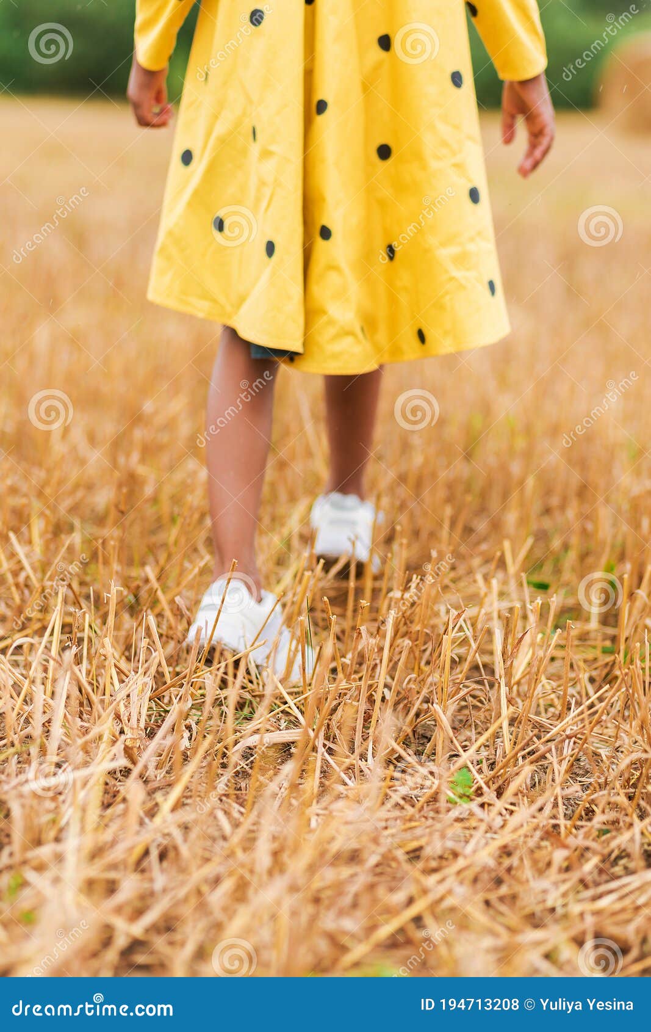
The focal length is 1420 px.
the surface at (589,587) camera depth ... 6.6 ft
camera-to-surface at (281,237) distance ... 5.2 ft
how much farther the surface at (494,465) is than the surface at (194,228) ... 2.1 ft
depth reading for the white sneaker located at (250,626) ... 5.5 ft
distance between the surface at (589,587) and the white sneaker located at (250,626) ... 1.8 ft
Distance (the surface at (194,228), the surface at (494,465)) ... 2.6 ft
